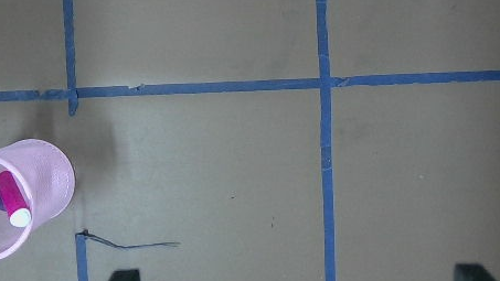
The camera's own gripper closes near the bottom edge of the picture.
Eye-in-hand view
### you're the gripper. is the pink pen less than 600 millimetres from your fingertips? Return a boolean.
True

